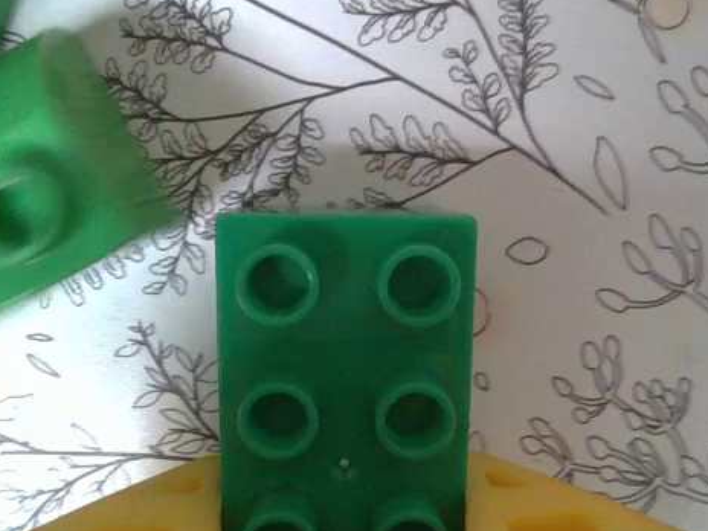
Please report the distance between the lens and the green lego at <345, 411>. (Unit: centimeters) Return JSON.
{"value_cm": 7.2}
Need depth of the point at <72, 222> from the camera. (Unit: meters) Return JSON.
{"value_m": 0.062}
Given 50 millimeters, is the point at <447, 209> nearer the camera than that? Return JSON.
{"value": false}
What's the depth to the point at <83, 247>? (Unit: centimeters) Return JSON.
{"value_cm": 6.2}
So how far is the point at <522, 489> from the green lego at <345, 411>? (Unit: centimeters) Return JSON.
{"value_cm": 2.7}
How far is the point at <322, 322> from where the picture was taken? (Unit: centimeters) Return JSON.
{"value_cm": 7.1}
